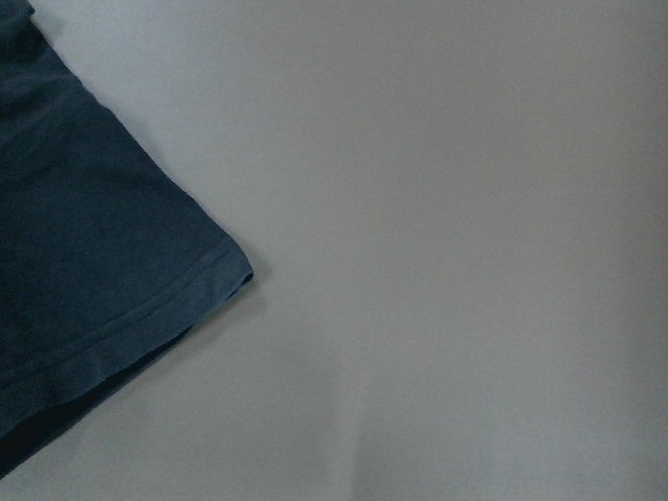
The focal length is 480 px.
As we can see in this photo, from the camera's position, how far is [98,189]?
242 mm

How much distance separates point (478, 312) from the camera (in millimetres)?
247

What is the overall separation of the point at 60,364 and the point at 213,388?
0.066 m

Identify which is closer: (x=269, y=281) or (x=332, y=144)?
(x=269, y=281)

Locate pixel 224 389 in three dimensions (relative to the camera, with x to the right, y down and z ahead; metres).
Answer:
(-0.050, 0.064, 0.220)

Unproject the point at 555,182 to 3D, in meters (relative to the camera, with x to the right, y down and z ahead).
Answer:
(0.128, -0.039, 0.280)

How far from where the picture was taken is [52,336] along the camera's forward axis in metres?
0.214

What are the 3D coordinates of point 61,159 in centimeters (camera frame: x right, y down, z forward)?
(-13.9, -4.6, 24.4)

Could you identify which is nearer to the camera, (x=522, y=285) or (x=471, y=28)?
(x=522, y=285)

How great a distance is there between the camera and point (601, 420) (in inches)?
9.22

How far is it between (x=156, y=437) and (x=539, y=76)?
0.299 metres

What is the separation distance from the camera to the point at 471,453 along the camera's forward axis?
222 mm

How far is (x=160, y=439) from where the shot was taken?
0.686ft

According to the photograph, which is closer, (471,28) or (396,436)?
(396,436)

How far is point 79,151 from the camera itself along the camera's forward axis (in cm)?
24.6

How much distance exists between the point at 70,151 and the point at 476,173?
21.8 centimetres

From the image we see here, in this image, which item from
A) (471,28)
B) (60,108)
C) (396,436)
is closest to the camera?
(396,436)

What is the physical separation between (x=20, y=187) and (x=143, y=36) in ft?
0.371

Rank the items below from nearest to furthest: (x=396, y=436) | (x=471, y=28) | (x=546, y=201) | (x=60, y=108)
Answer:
(x=396, y=436) < (x=60, y=108) < (x=546, y=201) < (x=471, y=28)

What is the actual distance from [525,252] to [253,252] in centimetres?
14.6

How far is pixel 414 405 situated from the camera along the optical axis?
0.743ft

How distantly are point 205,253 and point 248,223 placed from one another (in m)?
0.028

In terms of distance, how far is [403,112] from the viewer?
286 mm
